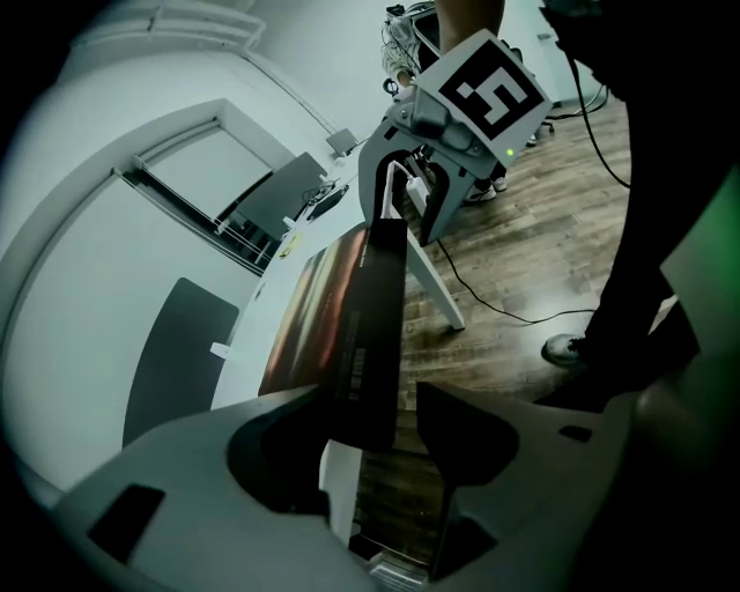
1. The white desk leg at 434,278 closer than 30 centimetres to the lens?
Nope.
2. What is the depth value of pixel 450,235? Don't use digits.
One hundred eighteen centimetres.
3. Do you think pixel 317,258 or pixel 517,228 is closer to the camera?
Pixel 317,258.
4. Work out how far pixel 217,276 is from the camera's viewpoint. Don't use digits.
Sixty-four centimetres.
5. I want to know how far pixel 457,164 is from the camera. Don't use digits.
Twelve centimetres.
